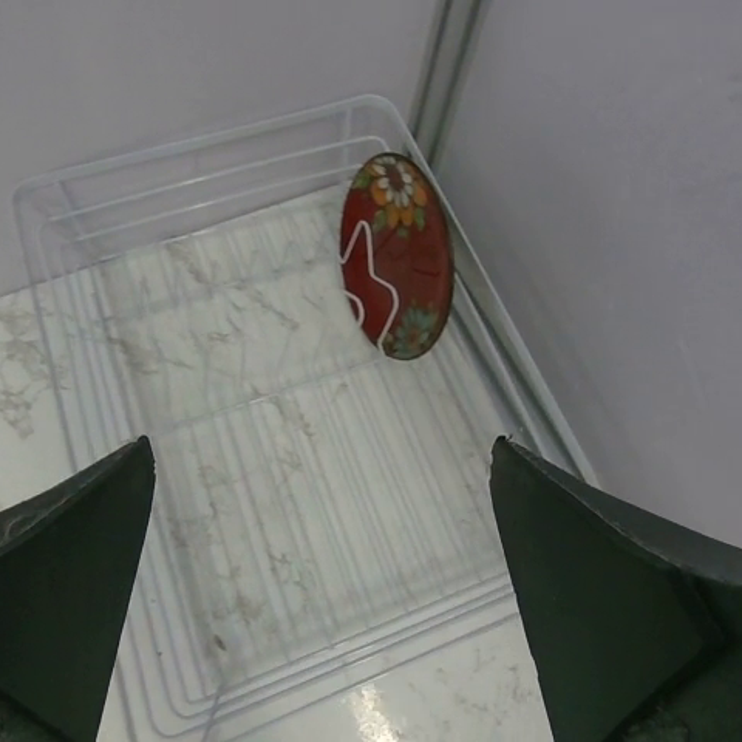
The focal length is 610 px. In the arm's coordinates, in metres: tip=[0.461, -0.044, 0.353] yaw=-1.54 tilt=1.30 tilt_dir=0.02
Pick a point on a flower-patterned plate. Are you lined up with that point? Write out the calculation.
Flower-patterned plate: at (398, 266)
Where the gripper would land if it went straight down: (304, 588)
Error right in the image ≈ 0.069 m
Error up in the image ≈ 0.227 m
Image right, in the arm's axes = (cos(yaw), sin(yaw)) = (cos(-1.54), sin(-1.54)) = (0.031, -1.000)
Image up, in the arm's axes = (-sin(yaw), cos(yaw)) = (1.000, 0.031)
Move = error right × image right + error up × image up = 0.069 × (0.031, -1.000) + 0.227 × (1.000, 0.031) = (0.229, -0.062) m
New position = tip + move = (0.461, -0.044) + (0.229, -0.062) = (0.690, -0.106) m
Length of the move = √(0.229² + (-0.062)²) = 0.237 m
Lined up (within 0.02 m)? 0.237 ≥ 0.02, so no
